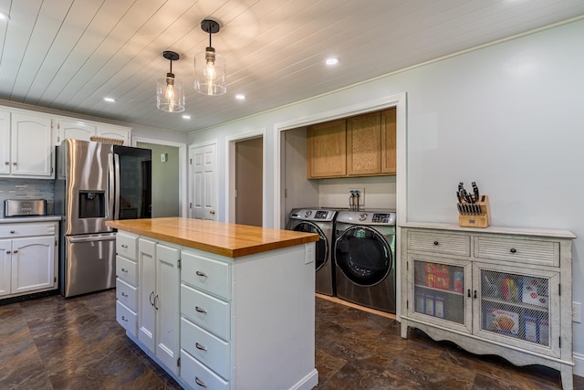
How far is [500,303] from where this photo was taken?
1973 millimetres

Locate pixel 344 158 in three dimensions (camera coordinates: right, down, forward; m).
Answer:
(0.67, -0.46, 3.70)

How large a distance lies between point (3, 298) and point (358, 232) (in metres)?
3.85

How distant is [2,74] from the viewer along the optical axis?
2.69 meters

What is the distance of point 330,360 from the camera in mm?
2076

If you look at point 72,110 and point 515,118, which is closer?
point 515,118

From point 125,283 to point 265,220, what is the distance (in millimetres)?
1908

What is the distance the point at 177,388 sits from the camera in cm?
177

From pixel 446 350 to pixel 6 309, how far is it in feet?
13.8

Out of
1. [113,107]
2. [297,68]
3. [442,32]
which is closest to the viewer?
[442,32]

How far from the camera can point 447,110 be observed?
95.4 inches

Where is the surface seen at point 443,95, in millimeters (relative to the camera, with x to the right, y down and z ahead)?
(1270, -836, 2445)

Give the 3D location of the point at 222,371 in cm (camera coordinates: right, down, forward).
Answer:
(-34, 85, 140)

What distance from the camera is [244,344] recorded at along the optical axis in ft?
4.58

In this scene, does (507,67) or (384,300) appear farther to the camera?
(384,300)

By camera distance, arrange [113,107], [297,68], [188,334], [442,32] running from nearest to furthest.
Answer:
[188,334], [442,32], [297,68], [113,107]

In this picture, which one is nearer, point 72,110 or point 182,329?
point 182,329

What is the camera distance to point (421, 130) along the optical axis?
256 cm

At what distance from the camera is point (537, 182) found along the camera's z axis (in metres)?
2.04

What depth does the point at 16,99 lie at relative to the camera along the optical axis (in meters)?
3.40

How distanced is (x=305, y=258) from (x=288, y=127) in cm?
227

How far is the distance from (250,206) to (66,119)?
2.76 m

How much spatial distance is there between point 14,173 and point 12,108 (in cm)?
73
